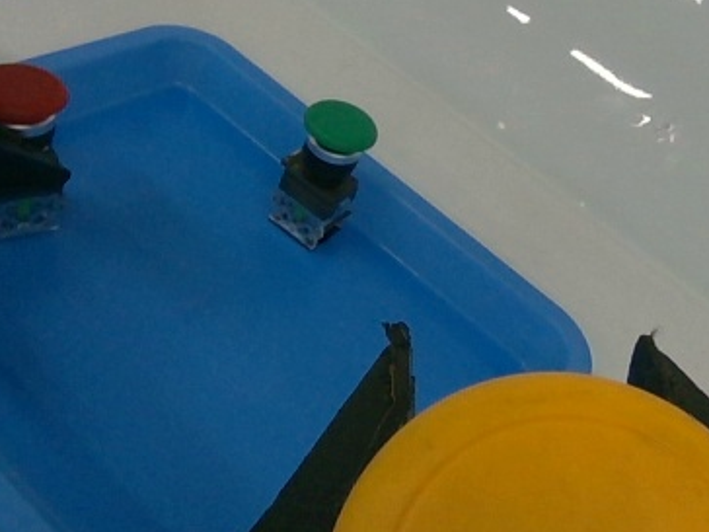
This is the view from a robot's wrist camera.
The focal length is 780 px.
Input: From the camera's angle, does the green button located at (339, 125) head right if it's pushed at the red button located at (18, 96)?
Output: no
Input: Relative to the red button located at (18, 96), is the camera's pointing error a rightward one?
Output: yes
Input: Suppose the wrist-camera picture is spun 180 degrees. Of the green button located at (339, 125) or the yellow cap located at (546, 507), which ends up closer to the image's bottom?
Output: the green button
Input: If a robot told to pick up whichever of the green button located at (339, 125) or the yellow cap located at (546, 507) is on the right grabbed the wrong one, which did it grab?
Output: the green button
